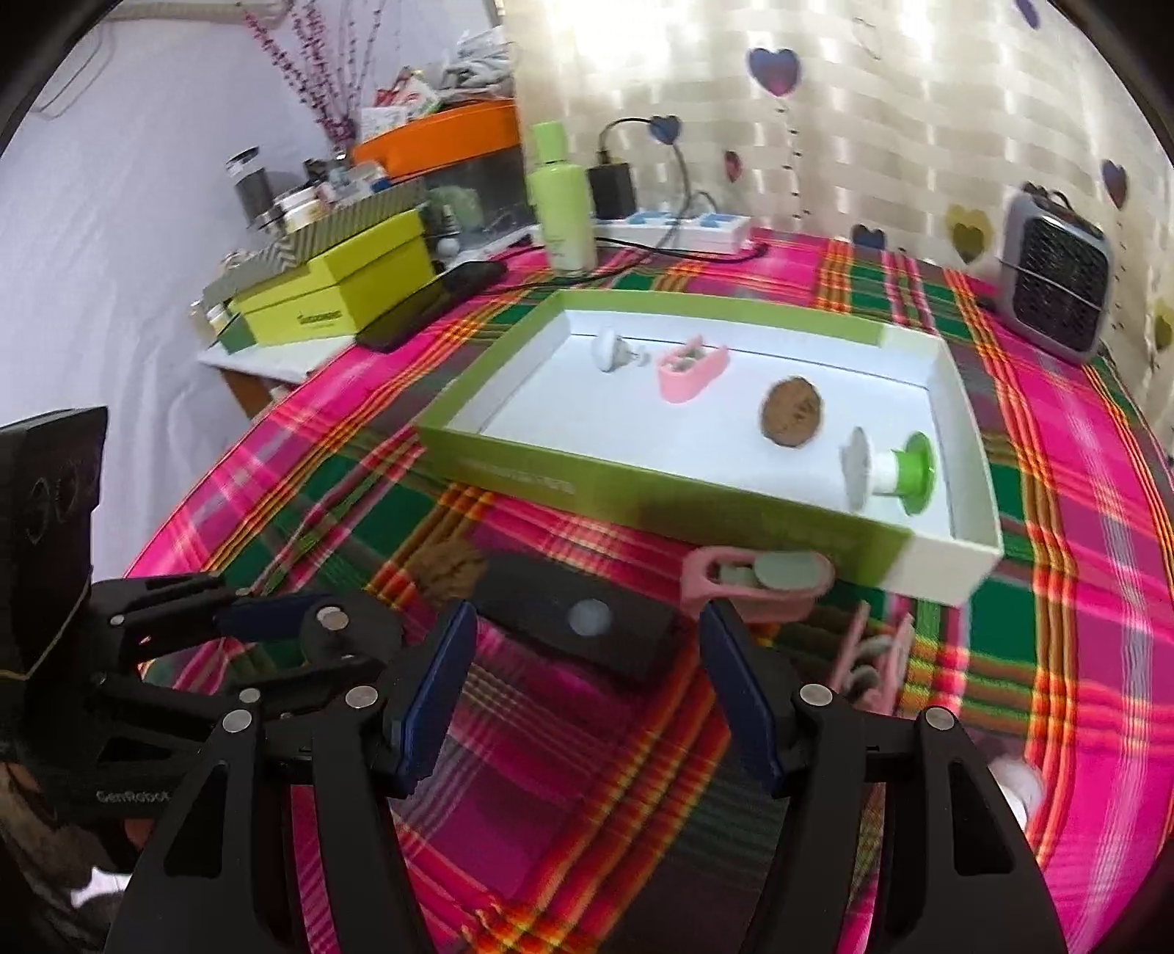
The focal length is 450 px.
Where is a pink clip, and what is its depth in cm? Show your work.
Position in the image: (687, 369)
Edges: (673, 348), (707, 385)
Size in pixels = √((707 - 673)² + (385 - 348)²) = 50 px
Real size ≈ 2.7 cm
Depth = focal length × real size / size in pixels = 450 × 2.7 / 50 = 24.3 cm
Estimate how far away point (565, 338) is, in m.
0.294
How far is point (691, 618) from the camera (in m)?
0.148
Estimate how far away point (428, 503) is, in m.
0.213
